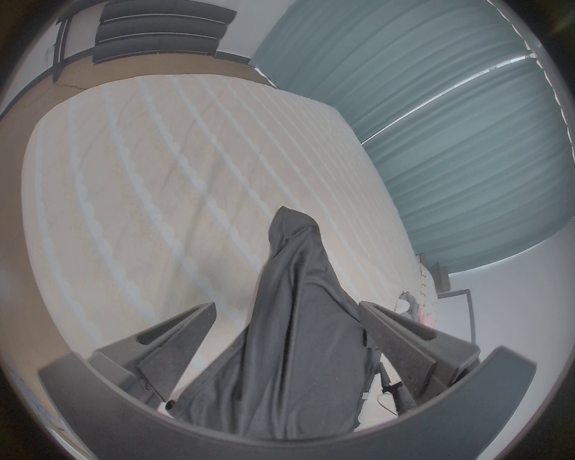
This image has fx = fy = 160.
| less depth (the spot at x=177, y=173 vs the spot at x=226, y=107) | the spot at x=177, y=173 |
| farther from viewpoint the spot at x=288, y=124 vs the spot at x=286, y=299 | the spot at x=288, y=124 |
| the spot at x=288, y=124 to the spot at x=226, y=107 straight line | 8.1 inches |
| viewer distance to the spot at x=278, y=316 | 8.4 inches |
| sensor-to-spot at x=205, y=149 distance | 9.0 inches |
| the spot at x=286, y=147 z distance from camera | 14.6 inches |
